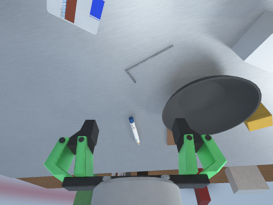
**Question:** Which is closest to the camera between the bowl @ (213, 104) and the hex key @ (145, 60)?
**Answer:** The nearer one is the hex key.

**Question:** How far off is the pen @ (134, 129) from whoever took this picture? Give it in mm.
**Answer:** 291 mm from the camera.

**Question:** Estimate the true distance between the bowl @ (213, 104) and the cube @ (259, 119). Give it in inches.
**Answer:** It's about 3 in.

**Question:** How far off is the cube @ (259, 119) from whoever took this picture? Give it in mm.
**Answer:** 215 mm, roughly.

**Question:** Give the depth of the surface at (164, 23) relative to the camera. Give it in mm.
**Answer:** Around 150 mm.

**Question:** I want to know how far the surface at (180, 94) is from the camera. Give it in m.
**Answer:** Estimated at 0.22 m.

